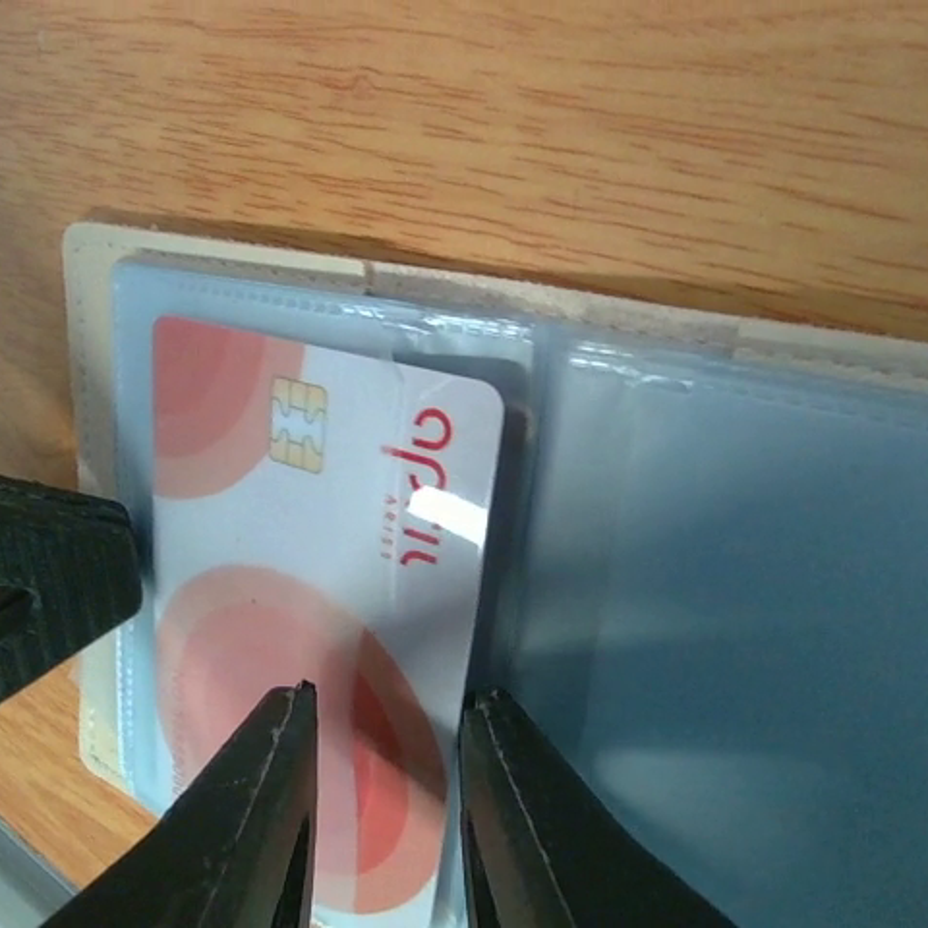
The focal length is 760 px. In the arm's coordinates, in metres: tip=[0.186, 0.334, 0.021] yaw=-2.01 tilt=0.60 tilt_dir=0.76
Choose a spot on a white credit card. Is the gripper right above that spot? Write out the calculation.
White credit card: at (321, 482)
Going straight down, the gripper lands at: (398, 718)
Gap right in the picture ≈ -0.012 m
Gap up in the picture ≈ 0.030 m
Picture right, in the arm's axes = (cos(yaw), sin(yaw)) = (cos(-2.01), sin(-2.01)) = (-0.425, -0.905)
Picture up, in the arm's axes = (-sin(yaw), cos(yaw)) = (0.905, -0.425)
Move = gap right × picture right + gap up × picture up = -0.012 × (-0.425, -0.905) + 0.030 × (0.905, -0.425) = (0.032, -0.002) m
New position = tip + move = (0.186, 0.334) + (0.032, -0.002) = (0.218, 0.332) m
Distance to move = √(0.032² + (-0.002)²) = 0.032 m
Lined up (within 0.02 m)? 0.032 ≥ 0.02, so no
